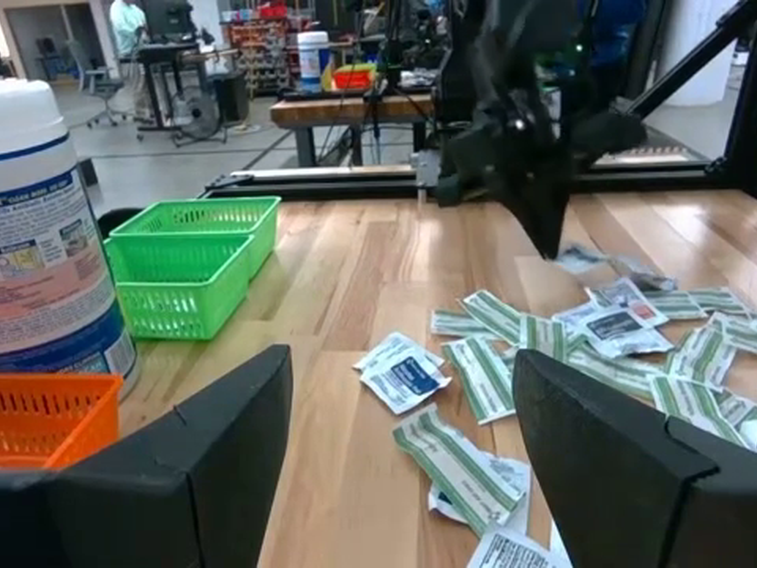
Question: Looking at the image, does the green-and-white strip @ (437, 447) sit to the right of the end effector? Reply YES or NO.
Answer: YES.

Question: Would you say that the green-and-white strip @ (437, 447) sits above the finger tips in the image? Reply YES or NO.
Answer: NO.

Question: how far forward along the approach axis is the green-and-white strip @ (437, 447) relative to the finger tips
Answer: 15.9cm.

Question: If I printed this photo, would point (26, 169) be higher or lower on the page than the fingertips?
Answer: Higher.

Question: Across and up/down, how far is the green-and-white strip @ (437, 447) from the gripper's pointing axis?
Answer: Right 3.2cm / down 13.8cm.

